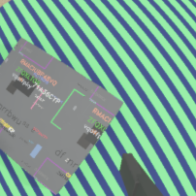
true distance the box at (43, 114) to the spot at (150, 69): 4.9 inches
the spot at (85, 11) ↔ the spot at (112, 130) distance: 5.7 inches
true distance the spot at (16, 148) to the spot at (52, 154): 1.5 inches
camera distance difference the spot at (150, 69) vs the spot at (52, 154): 1.4 inches
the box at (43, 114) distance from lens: 8.3 inches
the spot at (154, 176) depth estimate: 8.4 inches
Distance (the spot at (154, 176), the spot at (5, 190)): 6.5 inches
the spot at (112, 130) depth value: 8.9 inches
